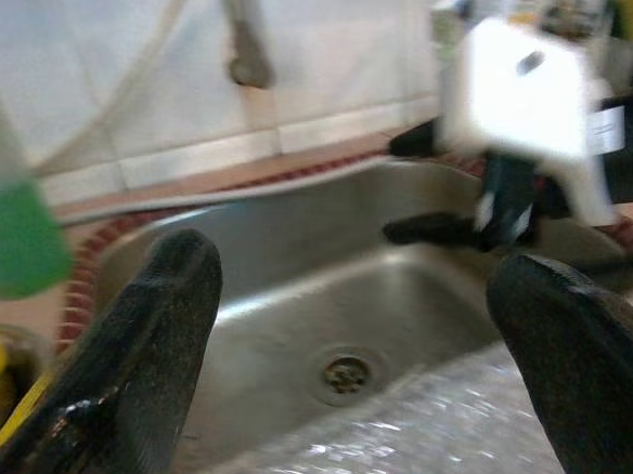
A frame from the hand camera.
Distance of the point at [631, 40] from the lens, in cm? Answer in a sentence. From where the picture was taken, the point at [631, 40] is about 62 centimetres away.
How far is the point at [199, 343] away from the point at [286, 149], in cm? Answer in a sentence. A string stretched from the point at [199, 343] to the point at [286, 149] would measure 50 centimetres.
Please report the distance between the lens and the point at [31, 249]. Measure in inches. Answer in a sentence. From where the picture was taken, the point at [31, 249] is about 13 inches away.
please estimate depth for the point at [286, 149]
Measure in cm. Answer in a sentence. The point at [286, 149] is at a depth of 57 centimetres.
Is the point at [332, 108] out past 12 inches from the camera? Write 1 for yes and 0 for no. 1
